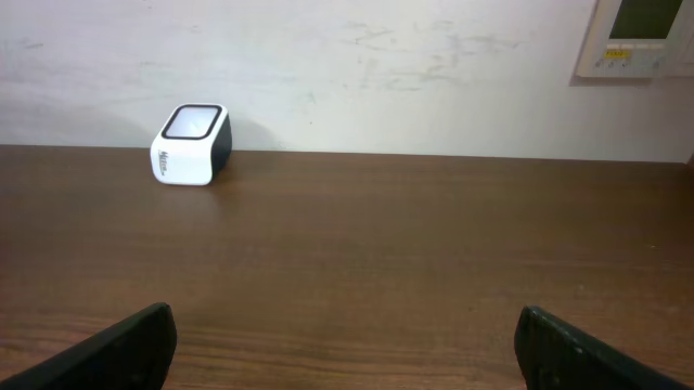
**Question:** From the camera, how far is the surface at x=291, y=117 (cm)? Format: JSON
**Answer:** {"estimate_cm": 59.8}

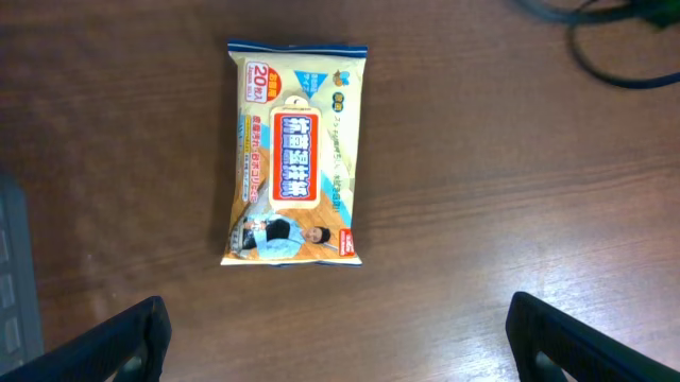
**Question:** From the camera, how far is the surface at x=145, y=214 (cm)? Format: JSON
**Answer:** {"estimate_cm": 34.4}

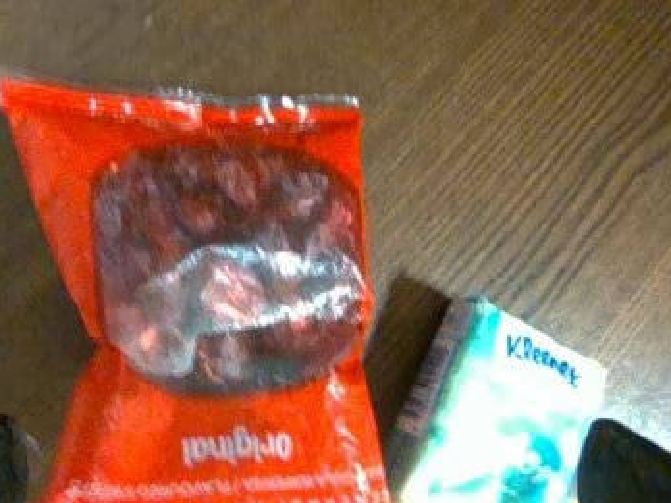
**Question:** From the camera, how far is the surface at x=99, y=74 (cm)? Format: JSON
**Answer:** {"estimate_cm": 20.0}

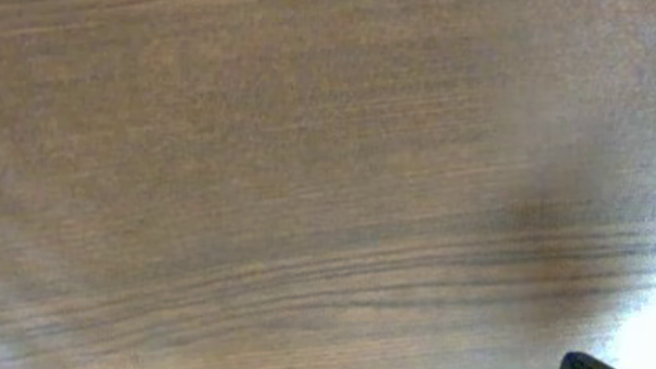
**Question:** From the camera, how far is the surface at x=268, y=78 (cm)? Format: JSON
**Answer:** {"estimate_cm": 28.9}

